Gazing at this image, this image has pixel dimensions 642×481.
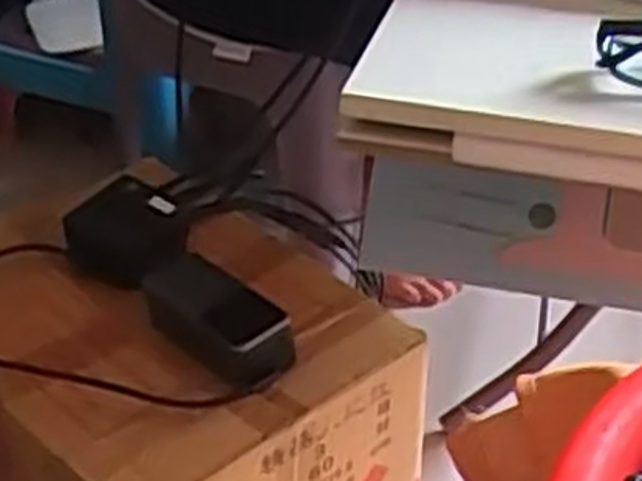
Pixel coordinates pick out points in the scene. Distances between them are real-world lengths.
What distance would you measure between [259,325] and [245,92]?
0.319 meters

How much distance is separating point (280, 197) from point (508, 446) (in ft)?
2.159

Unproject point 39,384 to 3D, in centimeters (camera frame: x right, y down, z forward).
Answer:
(-20.0, 10.3, 81.0)

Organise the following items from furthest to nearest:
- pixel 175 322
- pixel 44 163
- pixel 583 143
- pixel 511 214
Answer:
pixel 44 163, pixel 175 322, pixel 511 214, pixel 583 143

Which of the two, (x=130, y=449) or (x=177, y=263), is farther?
(x=177, y=263)

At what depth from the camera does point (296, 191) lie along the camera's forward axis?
1.104 metres

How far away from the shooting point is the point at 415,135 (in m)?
0.533

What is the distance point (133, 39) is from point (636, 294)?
0.674 metres

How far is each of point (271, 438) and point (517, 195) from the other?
0.279 meters

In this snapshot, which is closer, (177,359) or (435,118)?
(435,118)

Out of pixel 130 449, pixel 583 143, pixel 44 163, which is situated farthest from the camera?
pixel 44 163

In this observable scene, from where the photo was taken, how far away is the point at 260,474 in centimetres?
78.9

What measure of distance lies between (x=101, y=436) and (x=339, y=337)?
0.198 m

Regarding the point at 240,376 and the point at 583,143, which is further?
the point at 240,376

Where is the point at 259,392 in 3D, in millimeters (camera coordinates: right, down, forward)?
(-46, 113, 827)

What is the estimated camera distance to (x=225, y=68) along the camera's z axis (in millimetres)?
1055

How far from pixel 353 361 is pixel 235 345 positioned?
9.2cm

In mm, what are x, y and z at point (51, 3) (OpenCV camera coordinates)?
(-344, -304, 1469)

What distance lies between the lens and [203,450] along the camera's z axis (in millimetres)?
780

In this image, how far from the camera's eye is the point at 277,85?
1.042m

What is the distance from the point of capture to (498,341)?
1.232m

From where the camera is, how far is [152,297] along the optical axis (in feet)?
2.862

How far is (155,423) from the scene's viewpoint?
2.623ft
